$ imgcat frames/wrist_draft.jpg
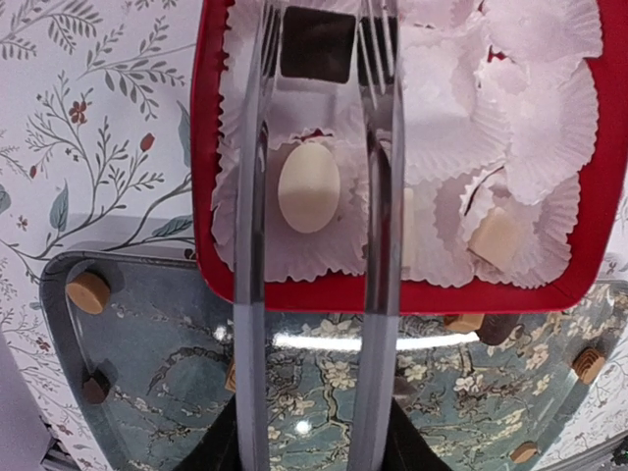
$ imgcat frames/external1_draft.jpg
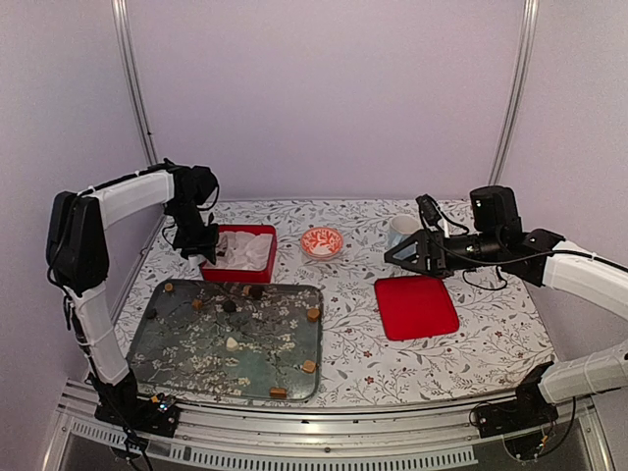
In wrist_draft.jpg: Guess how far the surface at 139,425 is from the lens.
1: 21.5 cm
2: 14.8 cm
1
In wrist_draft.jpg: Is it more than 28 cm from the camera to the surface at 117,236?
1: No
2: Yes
1
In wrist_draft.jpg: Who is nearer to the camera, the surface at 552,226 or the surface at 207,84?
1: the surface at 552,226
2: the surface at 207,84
2
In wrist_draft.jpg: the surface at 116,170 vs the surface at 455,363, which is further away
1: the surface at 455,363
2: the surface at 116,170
1
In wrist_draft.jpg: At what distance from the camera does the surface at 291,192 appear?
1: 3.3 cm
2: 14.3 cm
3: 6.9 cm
2
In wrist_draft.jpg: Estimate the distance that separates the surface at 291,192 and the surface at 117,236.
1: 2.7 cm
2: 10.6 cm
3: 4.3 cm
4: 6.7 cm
2
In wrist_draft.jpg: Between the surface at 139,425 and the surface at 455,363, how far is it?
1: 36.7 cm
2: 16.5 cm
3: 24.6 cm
3
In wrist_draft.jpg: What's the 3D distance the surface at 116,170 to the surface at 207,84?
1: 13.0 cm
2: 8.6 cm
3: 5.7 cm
2
